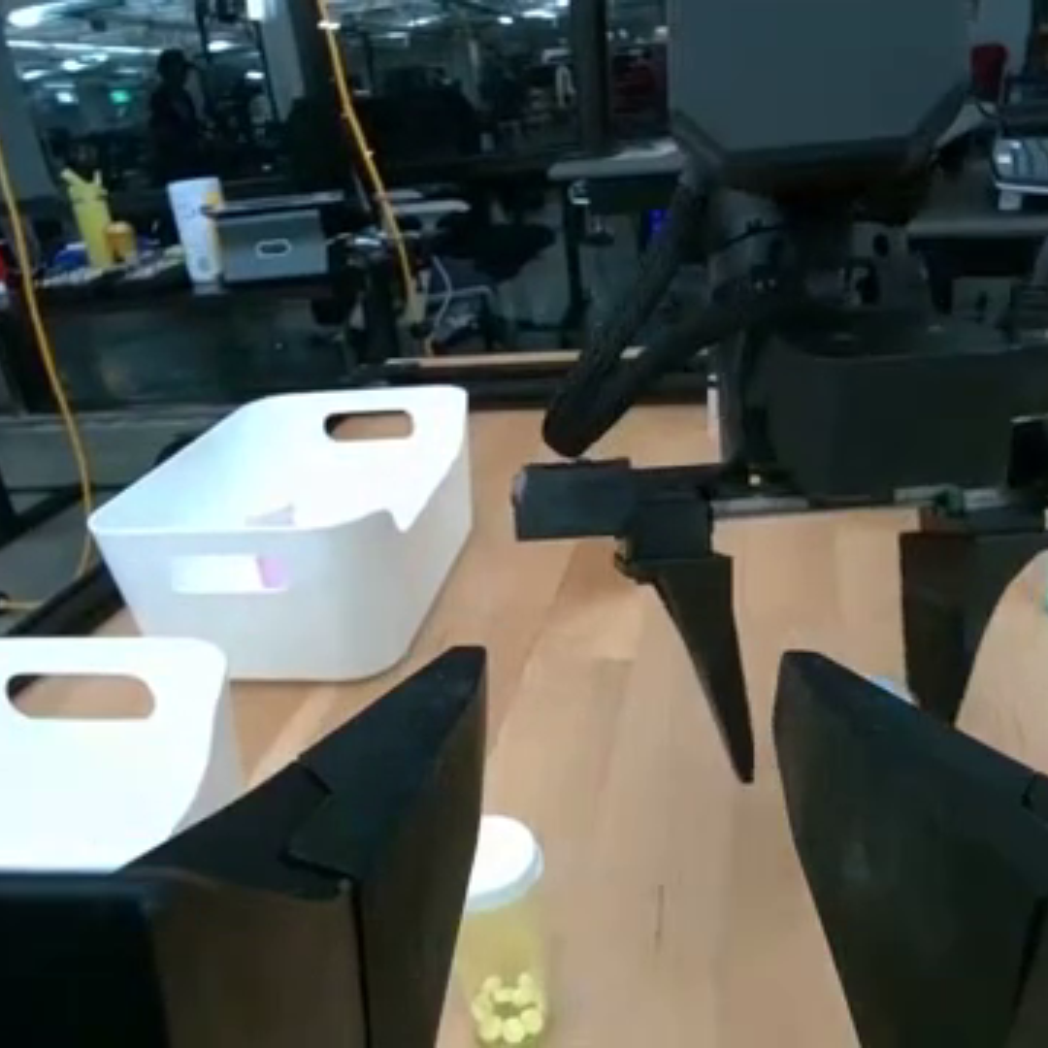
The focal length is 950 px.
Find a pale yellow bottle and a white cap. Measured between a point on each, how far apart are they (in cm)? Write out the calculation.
Pale yellow bottle: pixel (502, 979), depth ~ 25.8 cm
White cap: pixel (507, 857), depth ~ 24.4 cm
Gap in the image plane ~ 3.8 cm
Depth gap = 25.8 - 24.4 = 1.4 cm
Total distance = sqrt(gap in the image plane**2 + depth gap**2) = sqrt(3.8**2 + 1.4**2) = 4.0 cm
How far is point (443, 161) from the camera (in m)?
2.898
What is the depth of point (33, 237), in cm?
241.9
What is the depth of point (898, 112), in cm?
19.2
